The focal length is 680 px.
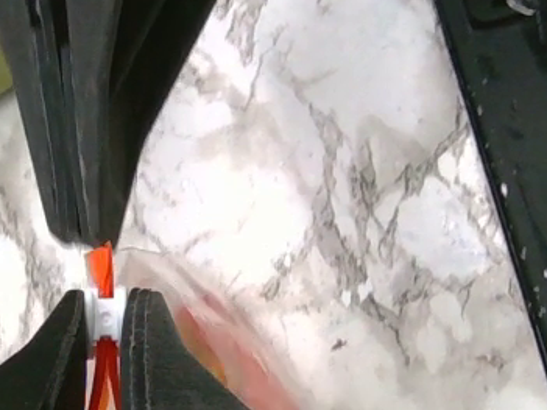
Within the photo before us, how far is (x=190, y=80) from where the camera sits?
440mm

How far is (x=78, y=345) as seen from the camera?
0.351 feet

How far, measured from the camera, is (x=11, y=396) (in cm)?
8.1

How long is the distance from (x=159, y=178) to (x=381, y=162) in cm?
13.2

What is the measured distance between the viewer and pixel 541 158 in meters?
0.385

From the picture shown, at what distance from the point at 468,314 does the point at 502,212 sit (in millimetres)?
57

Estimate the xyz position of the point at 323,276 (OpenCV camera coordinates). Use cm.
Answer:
(2.5, 4.0, 38.3)

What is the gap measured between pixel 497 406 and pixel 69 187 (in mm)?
274

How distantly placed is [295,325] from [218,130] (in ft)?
0.428

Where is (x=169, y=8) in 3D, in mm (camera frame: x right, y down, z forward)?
(-26, -48, 165)

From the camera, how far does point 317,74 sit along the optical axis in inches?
16.75

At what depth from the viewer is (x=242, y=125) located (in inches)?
16.64

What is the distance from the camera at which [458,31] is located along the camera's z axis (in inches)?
16.45

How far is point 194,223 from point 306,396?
0.390ft

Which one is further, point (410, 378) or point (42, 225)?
point (42, 225)

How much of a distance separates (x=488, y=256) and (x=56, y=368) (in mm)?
312

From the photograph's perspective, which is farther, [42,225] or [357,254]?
[42,225]

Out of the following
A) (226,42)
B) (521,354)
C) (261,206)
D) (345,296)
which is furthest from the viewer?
(226,42)

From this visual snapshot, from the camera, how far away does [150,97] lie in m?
0.165

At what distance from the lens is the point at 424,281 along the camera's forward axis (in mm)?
373

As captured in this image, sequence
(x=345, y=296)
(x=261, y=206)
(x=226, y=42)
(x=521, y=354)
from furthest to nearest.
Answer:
(x=226, y=42) > (x=261, y=206) > (x=345, y=296) > (x=521, y=354)

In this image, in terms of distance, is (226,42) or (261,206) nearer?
(261,206)

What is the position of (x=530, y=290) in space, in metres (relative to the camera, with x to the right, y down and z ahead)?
(0.125, 0.043, 0.365)
